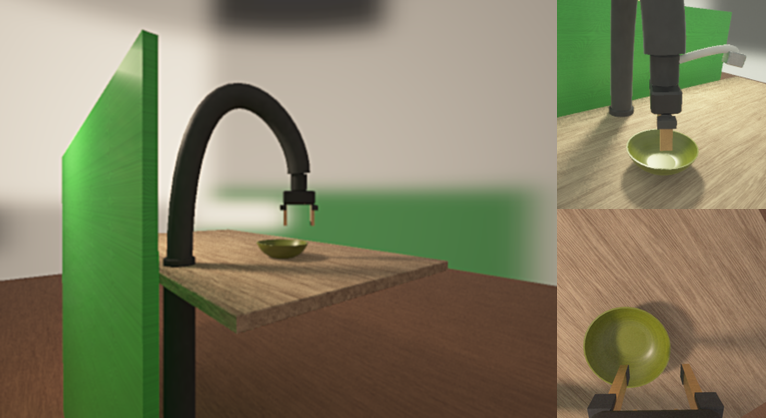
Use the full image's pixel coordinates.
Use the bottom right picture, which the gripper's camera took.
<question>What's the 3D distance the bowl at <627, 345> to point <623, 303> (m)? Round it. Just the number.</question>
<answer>0.10</answer>
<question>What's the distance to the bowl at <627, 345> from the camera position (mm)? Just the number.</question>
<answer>264</answer>
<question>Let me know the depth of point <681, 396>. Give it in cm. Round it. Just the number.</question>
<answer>30</answer>
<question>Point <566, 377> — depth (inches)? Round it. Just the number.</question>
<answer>11</answer>
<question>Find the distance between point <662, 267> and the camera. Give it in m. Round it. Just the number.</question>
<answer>0.24</answer>
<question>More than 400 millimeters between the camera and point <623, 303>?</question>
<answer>Nope</answer>
